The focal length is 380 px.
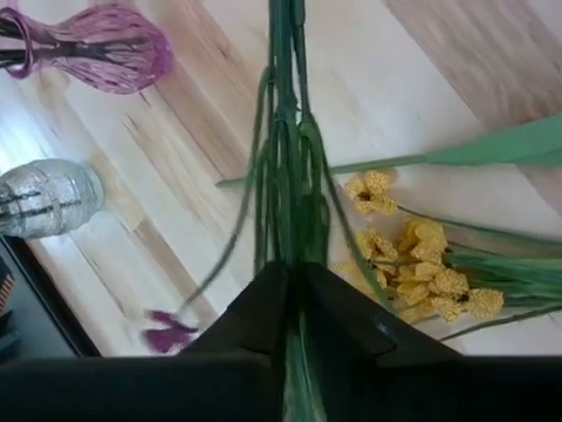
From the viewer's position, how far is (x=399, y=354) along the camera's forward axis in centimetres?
5.8

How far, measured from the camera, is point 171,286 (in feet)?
1.237

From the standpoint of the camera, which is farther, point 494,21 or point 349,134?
point 349,134

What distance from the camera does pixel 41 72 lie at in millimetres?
375

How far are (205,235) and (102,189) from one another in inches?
5.18

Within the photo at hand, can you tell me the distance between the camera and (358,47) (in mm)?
234

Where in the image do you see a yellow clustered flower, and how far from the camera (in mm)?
[413,264], 234 mm

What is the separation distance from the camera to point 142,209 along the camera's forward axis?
1.192 feet

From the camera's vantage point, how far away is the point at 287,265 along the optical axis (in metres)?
0.102

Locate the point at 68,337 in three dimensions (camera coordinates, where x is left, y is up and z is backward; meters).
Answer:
(0.281, -0.166, -0.480)

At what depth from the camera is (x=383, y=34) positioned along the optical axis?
225 millimetres

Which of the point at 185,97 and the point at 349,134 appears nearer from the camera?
the point at 349,134

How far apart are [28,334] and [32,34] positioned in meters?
2.894

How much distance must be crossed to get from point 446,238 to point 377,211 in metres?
0.045

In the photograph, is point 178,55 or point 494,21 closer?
point 494,21

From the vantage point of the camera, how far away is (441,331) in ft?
0.854

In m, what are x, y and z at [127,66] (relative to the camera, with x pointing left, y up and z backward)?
(0.110, 0.103, -0.263)

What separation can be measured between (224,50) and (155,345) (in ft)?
1.056
